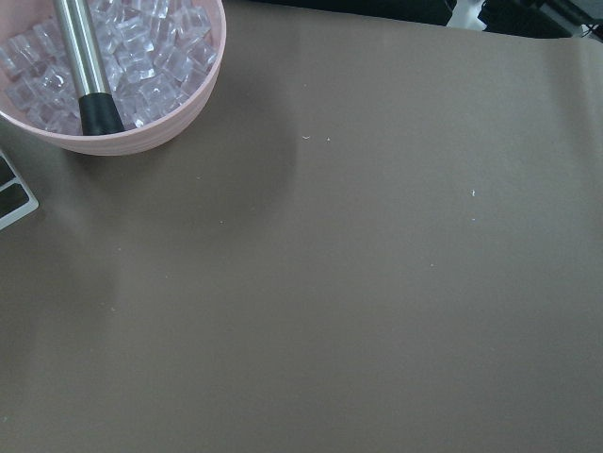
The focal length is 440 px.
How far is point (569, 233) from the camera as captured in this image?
1.465 ft

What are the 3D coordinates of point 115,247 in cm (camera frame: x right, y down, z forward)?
(-16.5, 1.6, 38.8)

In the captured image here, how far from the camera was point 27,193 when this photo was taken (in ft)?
1.251

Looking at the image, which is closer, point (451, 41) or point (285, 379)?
point (285, 379)

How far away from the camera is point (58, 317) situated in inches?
14.42

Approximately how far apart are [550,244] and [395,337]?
191 millimetres

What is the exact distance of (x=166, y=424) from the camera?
35.3 centimetres

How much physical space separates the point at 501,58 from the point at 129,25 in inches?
15.61

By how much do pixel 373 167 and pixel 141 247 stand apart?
0.768 ft

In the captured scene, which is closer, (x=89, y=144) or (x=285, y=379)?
(x=89, y=144)

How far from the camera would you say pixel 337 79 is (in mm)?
465

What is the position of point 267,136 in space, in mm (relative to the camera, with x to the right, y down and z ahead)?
(-35, -92, 436)

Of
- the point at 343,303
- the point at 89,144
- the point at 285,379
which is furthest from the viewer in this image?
the point at 343,303

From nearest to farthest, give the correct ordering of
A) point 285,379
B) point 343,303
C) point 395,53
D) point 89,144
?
point 89,144, point 285,379, point 343,303, point 395,53

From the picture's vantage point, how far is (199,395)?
0.362m

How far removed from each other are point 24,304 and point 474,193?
16.81 inches

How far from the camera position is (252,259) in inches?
15.74

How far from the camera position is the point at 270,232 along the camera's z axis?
0.409m

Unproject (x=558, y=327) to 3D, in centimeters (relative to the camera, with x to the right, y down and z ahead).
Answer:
(24.4, 9.3, 41.7)

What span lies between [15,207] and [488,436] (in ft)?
1.506

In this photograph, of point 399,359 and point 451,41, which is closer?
point 399,359

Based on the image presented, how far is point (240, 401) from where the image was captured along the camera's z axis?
0.365 metres

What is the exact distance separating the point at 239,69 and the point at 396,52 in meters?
0.174
